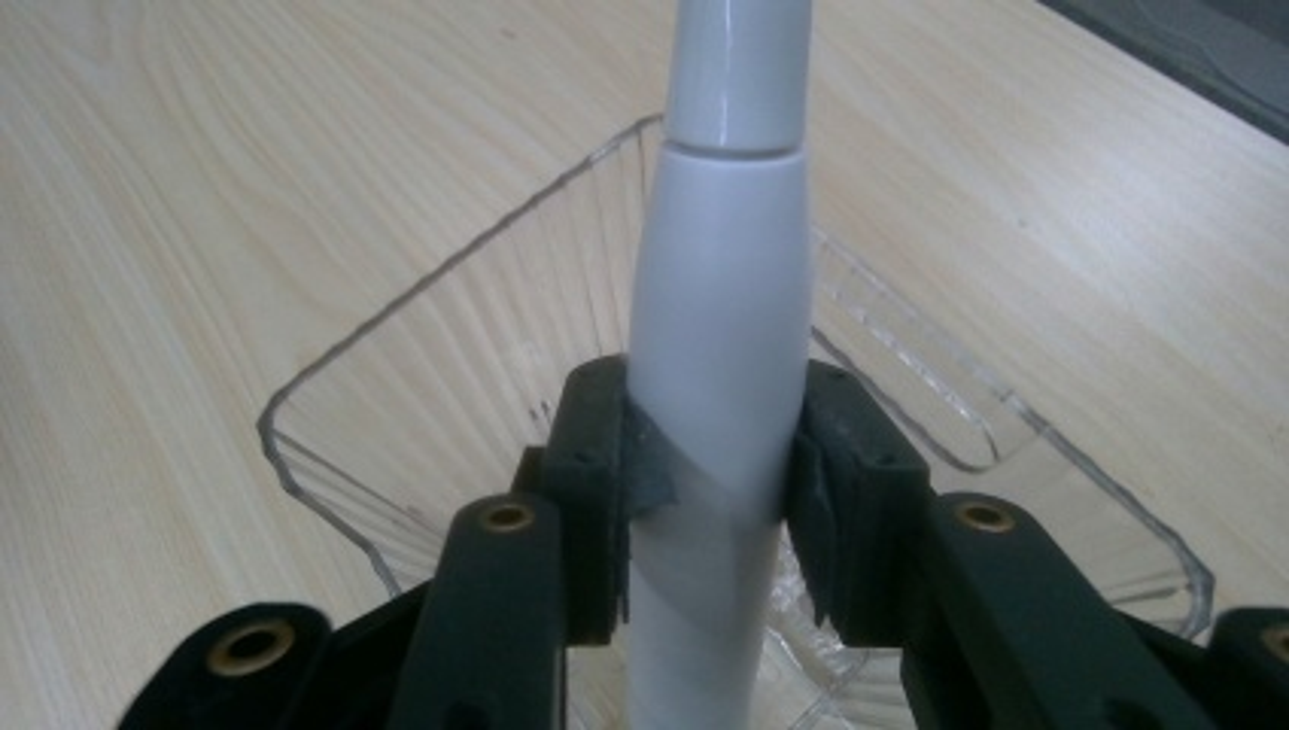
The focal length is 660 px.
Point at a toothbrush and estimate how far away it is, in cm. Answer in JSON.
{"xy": [722, 269], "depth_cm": 7.9}
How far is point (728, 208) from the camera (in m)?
0.077
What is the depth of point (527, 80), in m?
0.289
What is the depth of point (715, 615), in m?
0.098
